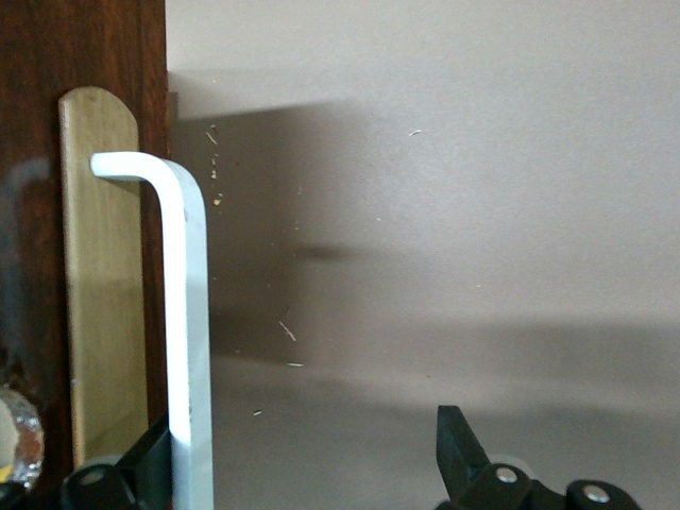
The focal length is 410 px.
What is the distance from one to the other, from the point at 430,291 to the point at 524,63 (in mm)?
137

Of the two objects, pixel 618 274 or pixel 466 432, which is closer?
pixel 466 432

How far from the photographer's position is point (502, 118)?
8.97 inches

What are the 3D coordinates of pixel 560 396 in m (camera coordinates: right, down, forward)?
(0.122, 0.077, 0.229)

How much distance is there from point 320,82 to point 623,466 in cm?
28.1

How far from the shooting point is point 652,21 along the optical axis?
205 millimetres

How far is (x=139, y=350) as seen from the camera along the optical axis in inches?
6.01

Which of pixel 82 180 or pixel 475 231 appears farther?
pixel 475 231

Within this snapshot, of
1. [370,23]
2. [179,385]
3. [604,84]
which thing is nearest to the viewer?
[179,385]

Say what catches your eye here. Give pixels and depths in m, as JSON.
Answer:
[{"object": "dark drawer", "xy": [43, 63], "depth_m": 0.124}]

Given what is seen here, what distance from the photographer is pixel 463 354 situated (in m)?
0.24

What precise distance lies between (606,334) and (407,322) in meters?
0.11

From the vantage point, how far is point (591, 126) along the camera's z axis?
215 mm

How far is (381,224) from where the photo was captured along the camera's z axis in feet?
0.83

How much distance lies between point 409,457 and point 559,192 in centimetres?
18.1

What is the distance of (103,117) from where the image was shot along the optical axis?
139mm

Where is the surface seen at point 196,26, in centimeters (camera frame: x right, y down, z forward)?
(-10.1, -16.1, 28.1)

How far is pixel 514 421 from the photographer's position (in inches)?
9.34
